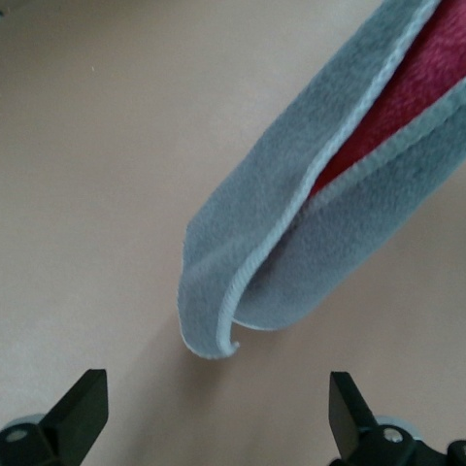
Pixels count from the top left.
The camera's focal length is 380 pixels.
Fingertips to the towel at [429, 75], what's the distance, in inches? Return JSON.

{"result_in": 5.5}

